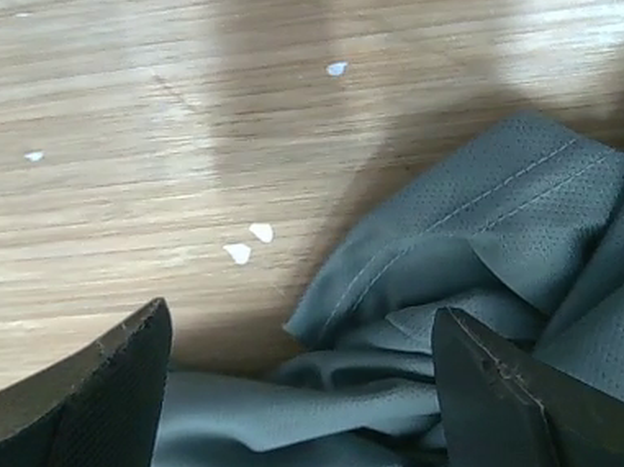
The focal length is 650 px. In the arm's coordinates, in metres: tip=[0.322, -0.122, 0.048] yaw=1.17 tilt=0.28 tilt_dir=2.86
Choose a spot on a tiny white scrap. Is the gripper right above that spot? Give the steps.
Tiny white scrap: pixel (241, 251)
Going straight down, the gripper lands at: (311, 225)
Gap right in the picture: about -0.019 m
Gap up in the picture: about -0.010 m
Picture right, in the arm's axes = (cos(yaw), sin(yaw)) = (cos(1.17), sin(1.17)) = (0.390, 0.921)
Picture up, in the arm's axes = (-sin(yaw), cos(yaw)) = (-0.921, 0.390)
Move = gap right * picture right + gap up * picture up = -0.019 * (0.390, 0.921) + (-0.010) * (-0.921, 0.390) = (0.002, -0.021) m
Goal = tip + move = (0.322, -0.122) + (0.002, -0.021) = (0.324, -0.143) m
Length of the move = sqrt(0.002^2 + (-0.021)^2) = 0.021 m
Lined up (within 0.02 m)? 0.021 >= 0.02, so no
